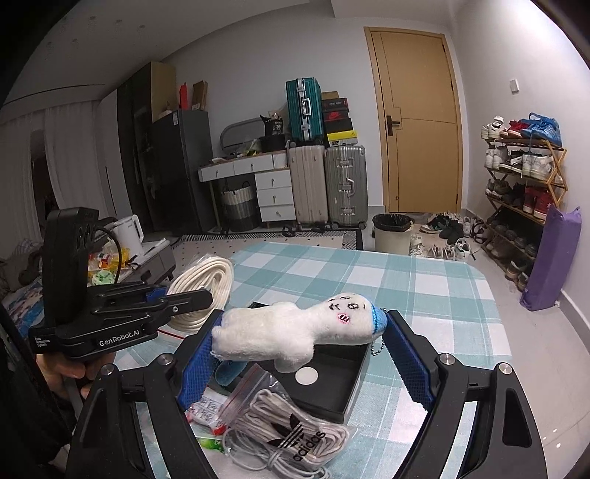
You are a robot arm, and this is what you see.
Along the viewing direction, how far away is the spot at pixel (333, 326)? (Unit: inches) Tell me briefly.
The spot at pixel (333, 326) has a depth from the camera of 3.9 inches.
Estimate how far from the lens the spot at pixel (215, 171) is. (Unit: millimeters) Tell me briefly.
The distance between the lens and the spot at pixel (215, 171) is 2021 millimeters.
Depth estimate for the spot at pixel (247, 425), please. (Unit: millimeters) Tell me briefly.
The spot at pixel (247, 425) lies at roughly 166 millimeters from the camera.
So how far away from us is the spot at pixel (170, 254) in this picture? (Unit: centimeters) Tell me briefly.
The distance from the camera to the spot at pixel (170, 254) is 116.3 centimeters.
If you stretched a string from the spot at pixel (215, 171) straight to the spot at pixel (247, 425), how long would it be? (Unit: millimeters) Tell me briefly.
Straight-line distance, the spot at pixel (215, 171) to the spot at pixel (247, 425): 2269 millimeters.
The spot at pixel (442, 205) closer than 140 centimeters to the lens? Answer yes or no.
no
